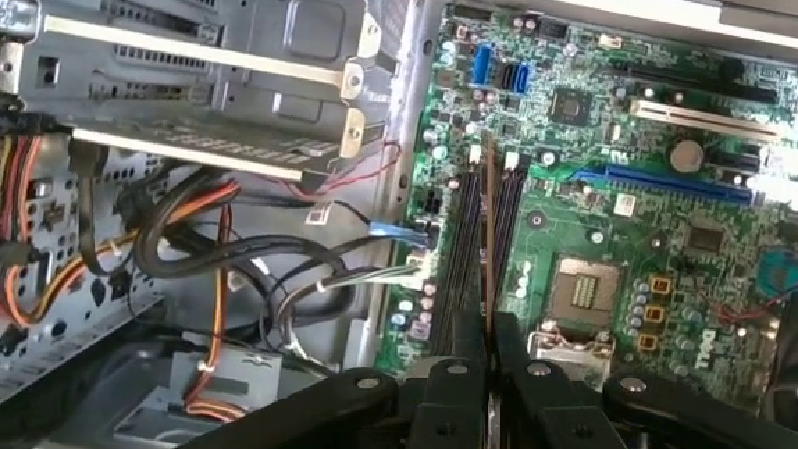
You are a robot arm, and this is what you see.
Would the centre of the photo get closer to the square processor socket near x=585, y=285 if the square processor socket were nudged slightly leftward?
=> yes
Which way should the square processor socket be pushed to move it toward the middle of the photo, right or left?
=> left
